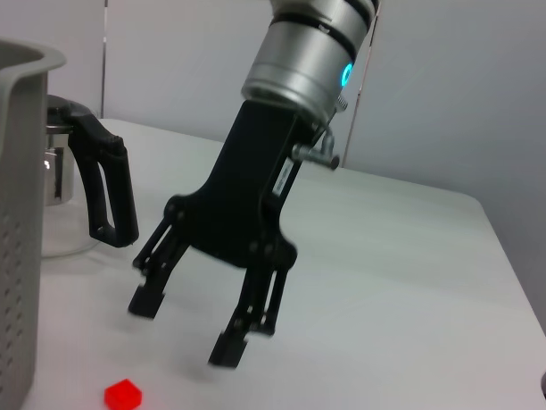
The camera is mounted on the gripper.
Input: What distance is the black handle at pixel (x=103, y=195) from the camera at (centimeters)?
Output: Roughly 45.9 centimeters
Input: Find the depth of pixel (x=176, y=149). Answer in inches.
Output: Roughly 30.5 inches
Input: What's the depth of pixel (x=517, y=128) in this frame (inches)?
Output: Roughly 31.4 inches
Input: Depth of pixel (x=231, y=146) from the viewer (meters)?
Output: Roughly 0.320 meters
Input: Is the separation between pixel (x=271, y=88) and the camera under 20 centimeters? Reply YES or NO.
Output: NO
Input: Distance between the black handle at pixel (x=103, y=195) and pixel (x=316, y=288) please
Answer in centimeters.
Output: Roughly 20.2 centimeters
